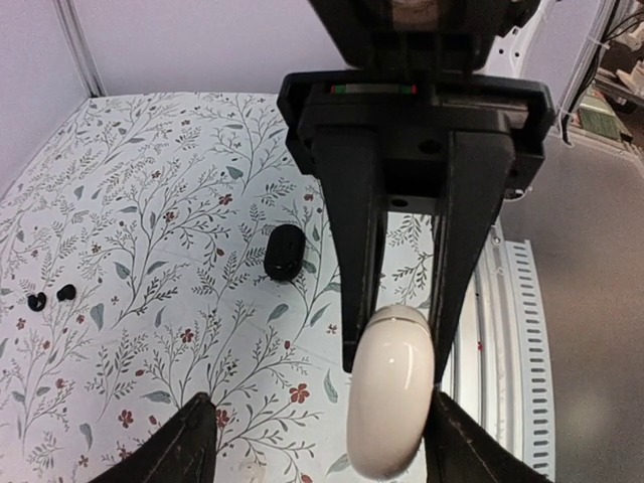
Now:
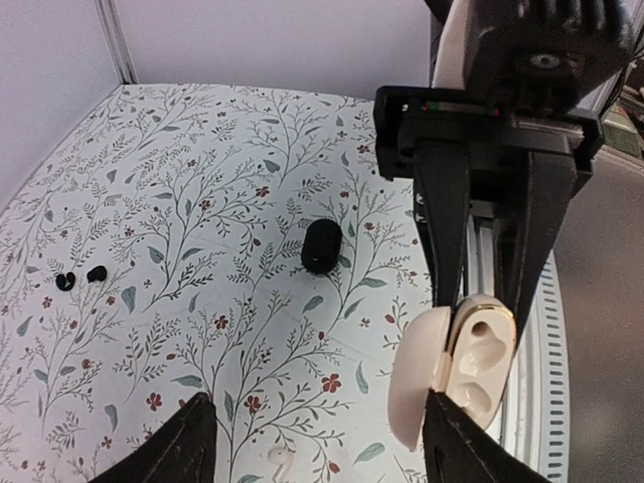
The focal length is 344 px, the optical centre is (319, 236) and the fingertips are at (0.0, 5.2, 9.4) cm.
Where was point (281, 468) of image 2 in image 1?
[253, 481]
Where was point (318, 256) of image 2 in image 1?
[280, 263]
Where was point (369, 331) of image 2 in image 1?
[336, 338]
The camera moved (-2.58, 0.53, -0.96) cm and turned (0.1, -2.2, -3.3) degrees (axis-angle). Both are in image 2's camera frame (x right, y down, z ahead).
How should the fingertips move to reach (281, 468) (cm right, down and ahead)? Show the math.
Same point in image 1: (253, 481)
Lens distortion: too large to triangulate
Depth by eye ≈ 24.5 cm
Right of the camera ≈ -3.1 cm
Down from the camera ≈ 19.6 cm
Offset = (right, down, depth) − fingertips = (-3.1, 19.6, 24.5) − (0.0, 5.2, 9.4) = (-3.1, 14.4, 15.1) cm
If I closed now, would that point be between the fingertips? no
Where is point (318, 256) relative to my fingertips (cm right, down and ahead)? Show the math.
Same point in image 1: (280, 263)
Lens distortion: small
Without the rotation = (280, 263) rotated by (-0.1, 2.2, 3.3) degrees = (292, 262)
Parallax in x = 292 − 318 = -26 px
Pixels from centre = 292 − 319 = -27 px
Depth = (focal length × move right − pixels from centre × move ahead) / parallax = (344 × (-2.58) − (-27) × (-0.96)) / (-26) = (-887.52 − 25.92) / (-26) = -913.44 / (-26) = 35.1 cm
Right of the camera = (x − centre x) × depth / focal length = (318 − 319) × 35.1 / 344 = -0.1 cm
Down from the camera = (y − centre y) × depth / focal length = (256 − 236) × 35.1 / 344 = 2.0 cm
Offset = (right, down, depth) − fingertips = (-0.1, 2.0, 35.1) − (0.0, 5.2, 9.4) = (-0.1, -3.2, 25.7) cm
If I closed now, would that point be between the fingertips? no
